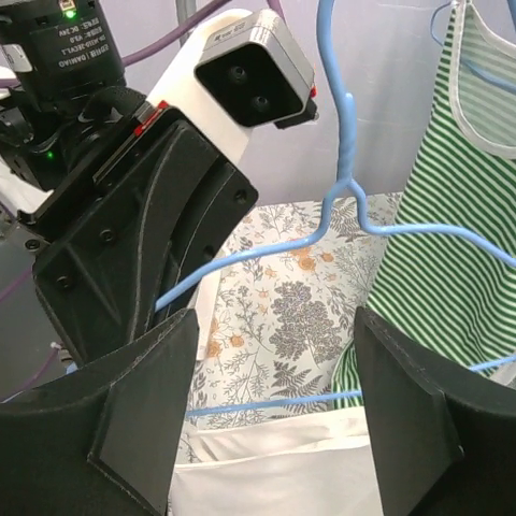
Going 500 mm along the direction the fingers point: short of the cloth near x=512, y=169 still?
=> no
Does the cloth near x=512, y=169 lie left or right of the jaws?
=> right
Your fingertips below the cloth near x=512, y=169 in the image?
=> yes
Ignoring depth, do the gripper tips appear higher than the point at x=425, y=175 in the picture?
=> no
